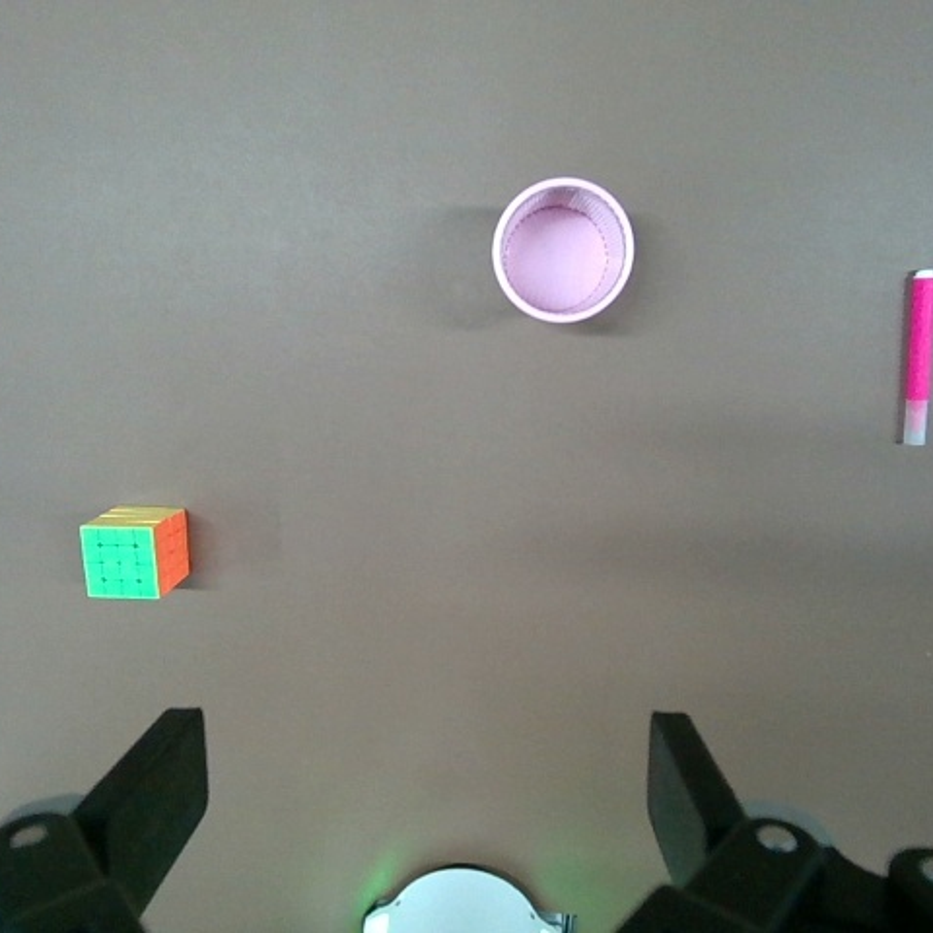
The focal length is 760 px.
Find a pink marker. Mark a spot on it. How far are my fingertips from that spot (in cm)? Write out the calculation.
Where the fingertips would meet: at (426, 759), depth ≈ 16.4 cm
Pink marker: at (924, 292), depth ≈ 55.5 cm
Ahead = object depth − fingertip depth = 55.5 − 16.4 = 39.1 cm
Right of the fingertips ≈ 34.5 cm
Down from the fingertips ≈ -19.8 cm
Total distance = √(ahead² + right² + down²) = √(39.1² + 34.5² + (-19.8)²) = 55.8 cm
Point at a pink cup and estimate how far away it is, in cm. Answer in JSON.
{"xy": [566, 234], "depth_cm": 56.8}
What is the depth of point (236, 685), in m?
0.674
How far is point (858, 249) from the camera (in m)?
0.560
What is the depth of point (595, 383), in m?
0.595
